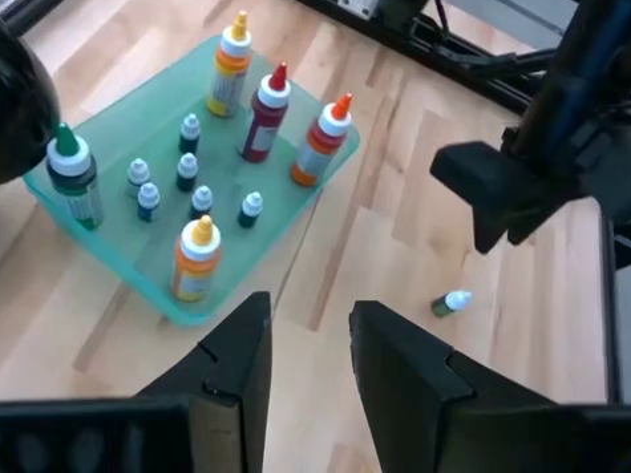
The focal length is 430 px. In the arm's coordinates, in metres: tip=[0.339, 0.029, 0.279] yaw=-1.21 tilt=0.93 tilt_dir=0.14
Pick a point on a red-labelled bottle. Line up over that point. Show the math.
Red-labelled bottle: at (269, 102)
Spot straight below the gripper: (193, 440)
Gap right in the picture ≈ 0.028 m
Gap up in the picture ≈ 0.266 m
Picture right, in the arm's axes = (cos(yaw), sin(yaw)) = (cos(-1.21), sin(-1.21)) = (0.353, -0.936)
Picture up, in the arm's axes = (-sin(yaw), cos(yaw)) = (0.936, 0.353)
Move = gap right * picture right + gap up * picture up = 0.028 * (0.353, -0.936) + 0.266 * (0.936, 0.353) = (0.259, 0.068) m
New position = tip + move = (0.339, 0.029) + (0.259, 0.068) = (0.598, 0.097) m
Distance to move = sqrt(0.259^2 + 0.068^2) = 0.268 m
Already lined up (within 0.02 m)? 0.268 >= 0.02, so no
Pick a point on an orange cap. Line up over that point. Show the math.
Orange cap: at (343, 105)
Spot straight below the gripper: (193, 440)
Gap right in the picture ≈ 0.088 m
Gap up in the picture ≈ 0.256 m
Picture right, in the arm's axes = (cos(yaw), sin(yaw)) = (cos(-1.21), sin(-1.21)) = (0.353, -0.936)
Picture up, in the arm's axes = (-sin(yaw), cos(yaw)) = (0.936, 0.353)
Move = gap right * picture right + gap up * picture up = 0.088 * (0.353, -0.936) + 0.256 * (0.936, 0.353) = (0.271, 0.008) m
New position = tip + move = (0.339, 0.029) + (0.271, 0.008) = (0.610, 0.037) m
Distance to move = sqrt(0.271^2 + 0.008^2) = 0.271 m
Already lined up (within 0.02 m)? 0.271 >= 0.02, so no
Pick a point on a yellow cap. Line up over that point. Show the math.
Yellow cap: at (239, 25)
Spot straight below the gripper: (193, 440)
Gap right in the picture ≈ -0.008 m (measured in the arm's xy plane; from this camera angle, the point appears right of the landing spot)
Gap up in the picture ≈ 0.326 m
Picture right, in the arm's axes = (cos(yaw), sin(yaw)) = (cos(-1.21), sin(-1.21)) = (0.353, -0.936)
Picture up, in the arm's axes = (-sin(yaw), cos(yaw)) = (0.936, 0.353)
Move = gap right * picture right + gap up * picture up = -0.008 * (0.353, -0.936) + 0.326 * (0.936, 0.353) = (0.302, 0.123) m
New position = tip + move = (0.339, 0.029) + (0.302, 0.123) = (0.641, 0.152) m
Distance to move = sqrt(0.302^2 + 0.123^2) = 0.326 m
Already lined up (within 0.02 m)? 0.326 >= 0.02, so no
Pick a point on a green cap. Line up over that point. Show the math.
Green cap: at (65, 138)
Spot straight below the gripper: (193, 440)
Gap right in the picture ≈ -0.119 m
Gap up in the picture ≈ 0.171 m
Picture right, in the arm's axes = (cos(yaw), sin(yaw)) = (cos(-1.21), sin(-1.21)) = (0.353, -0.936)
Picture up, in the arm's axes = (-sin(yaw), cos(yaw)) = (0.936, 0.353)
Move = gap right * picture right + gap up * picture up = -0.119 * (0.353, -0.936) + 0.171 * (0.936, 0.353) = (0.118, 0.172) m
New position = tip + move = (0.339, 0.029) + (0.118, 0.172) = (0.457, 0.201) m
Distance to move = sqrt(0.118^2 + 0.172^2) = 0.209 m
Already lined up (within 0.02 m)? 0.209 >= 0.02, so no
